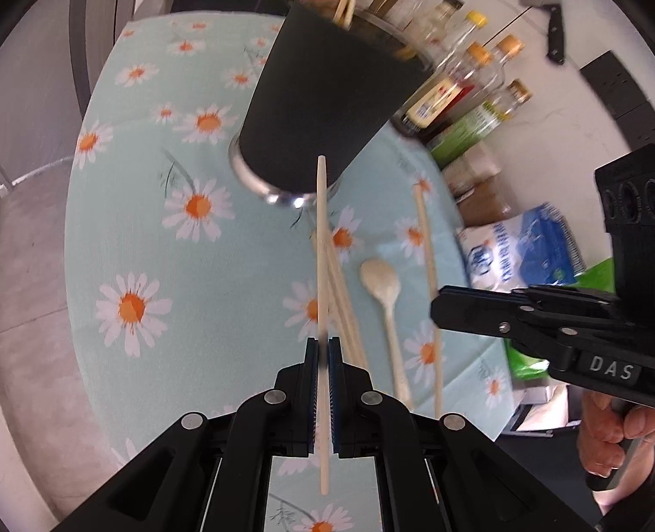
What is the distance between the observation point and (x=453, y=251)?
0.331 m

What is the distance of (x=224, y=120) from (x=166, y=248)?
15.6 cm

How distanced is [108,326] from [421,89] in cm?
45.5

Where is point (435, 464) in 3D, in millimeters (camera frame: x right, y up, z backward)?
(31, -57, -56)

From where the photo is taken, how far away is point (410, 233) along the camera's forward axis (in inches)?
11.86

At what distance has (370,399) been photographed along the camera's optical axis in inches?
3.00

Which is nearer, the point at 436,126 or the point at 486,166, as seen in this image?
the point at 486,166

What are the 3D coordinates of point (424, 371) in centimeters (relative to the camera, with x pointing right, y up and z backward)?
(10.2, -10.9, -24.9)

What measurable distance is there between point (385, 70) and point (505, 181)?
317mm

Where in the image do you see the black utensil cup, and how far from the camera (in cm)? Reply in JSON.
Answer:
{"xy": [324, 99], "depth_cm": 14.0}

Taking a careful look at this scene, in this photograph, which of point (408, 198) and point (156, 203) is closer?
point (156, 203)

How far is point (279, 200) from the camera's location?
0.234m

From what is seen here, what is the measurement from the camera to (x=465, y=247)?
328 millimetres

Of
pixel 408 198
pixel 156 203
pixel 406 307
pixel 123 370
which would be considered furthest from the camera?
pixel 408 198

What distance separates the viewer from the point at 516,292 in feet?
0.389

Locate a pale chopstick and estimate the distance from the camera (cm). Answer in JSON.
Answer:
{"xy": [322, 250], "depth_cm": 16.1}

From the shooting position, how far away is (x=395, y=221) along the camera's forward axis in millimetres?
297

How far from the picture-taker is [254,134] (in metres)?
0.191

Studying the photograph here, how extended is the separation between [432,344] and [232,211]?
241mm
